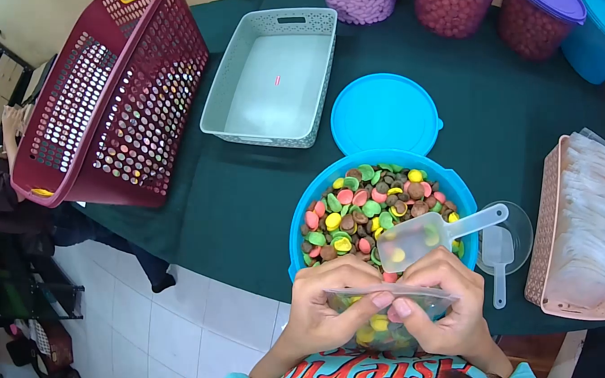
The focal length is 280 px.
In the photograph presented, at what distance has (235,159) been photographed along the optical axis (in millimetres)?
565

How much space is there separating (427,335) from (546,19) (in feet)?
2.04

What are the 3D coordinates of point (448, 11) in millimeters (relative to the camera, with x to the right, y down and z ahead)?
(291, -365, 420)

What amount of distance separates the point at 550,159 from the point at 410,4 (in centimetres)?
47.9

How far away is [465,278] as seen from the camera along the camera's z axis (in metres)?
0.16

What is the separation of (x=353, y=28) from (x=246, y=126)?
0.34m

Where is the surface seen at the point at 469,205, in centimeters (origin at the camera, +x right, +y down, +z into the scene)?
(18.2, 2.0, 26.3)

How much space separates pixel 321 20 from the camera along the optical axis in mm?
531

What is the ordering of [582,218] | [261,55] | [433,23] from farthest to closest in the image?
[261,55], [433,23], [582,218]

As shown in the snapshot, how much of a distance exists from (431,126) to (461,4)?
269mm

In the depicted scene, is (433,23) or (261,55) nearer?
(433,23)

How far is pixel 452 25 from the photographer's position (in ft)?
1.49

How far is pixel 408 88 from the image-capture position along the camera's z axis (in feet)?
1.57

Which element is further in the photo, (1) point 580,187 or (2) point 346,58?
(2) point 346,58

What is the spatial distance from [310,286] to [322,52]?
527mm

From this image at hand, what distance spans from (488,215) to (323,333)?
0.663 ft

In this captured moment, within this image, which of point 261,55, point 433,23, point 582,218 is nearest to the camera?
point 582,218

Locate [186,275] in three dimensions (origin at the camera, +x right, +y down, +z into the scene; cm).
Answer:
(-63.9, 47.3, 136.6)

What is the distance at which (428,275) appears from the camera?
170mm

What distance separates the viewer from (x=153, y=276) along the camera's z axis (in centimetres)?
119.9

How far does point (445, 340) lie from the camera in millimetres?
160

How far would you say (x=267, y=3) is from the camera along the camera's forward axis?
0.67 m

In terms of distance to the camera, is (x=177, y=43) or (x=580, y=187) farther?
(x=177, y=43)
